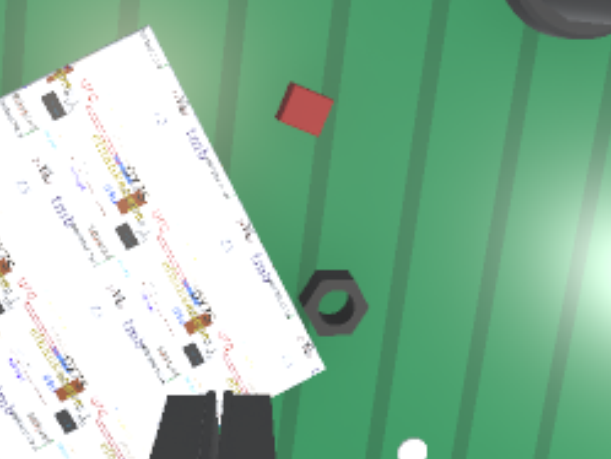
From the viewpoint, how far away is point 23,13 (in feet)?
1.269

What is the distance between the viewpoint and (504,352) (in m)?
0.492

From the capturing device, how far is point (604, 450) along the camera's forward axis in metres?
0.526

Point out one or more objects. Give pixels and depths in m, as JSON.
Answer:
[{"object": "coin", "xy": [413, 452], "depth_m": 0.497}, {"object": "box", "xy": [77, 268], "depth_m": 0.404}, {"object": "block", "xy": [305, 109], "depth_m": 0.410}, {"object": "nut", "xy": [344, 315], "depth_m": 0.455}]

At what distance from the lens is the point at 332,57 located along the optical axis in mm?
422

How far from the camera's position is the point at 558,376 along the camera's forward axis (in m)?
0.504
